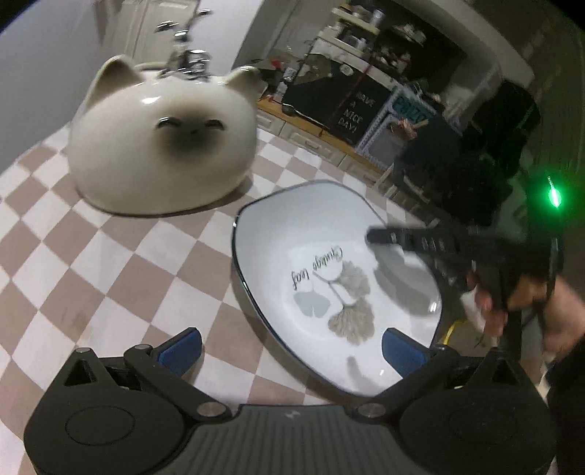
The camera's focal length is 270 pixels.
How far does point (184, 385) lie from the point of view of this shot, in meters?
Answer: That's 0.070 meters.
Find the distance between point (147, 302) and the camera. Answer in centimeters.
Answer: 16.6 centimeters from the camera.
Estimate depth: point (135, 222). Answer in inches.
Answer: About 7.6 inches from the camera.
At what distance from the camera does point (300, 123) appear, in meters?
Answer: About 1.716 meters.
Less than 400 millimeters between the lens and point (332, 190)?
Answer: yep
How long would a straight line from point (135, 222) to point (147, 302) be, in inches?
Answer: ~2.8 inches
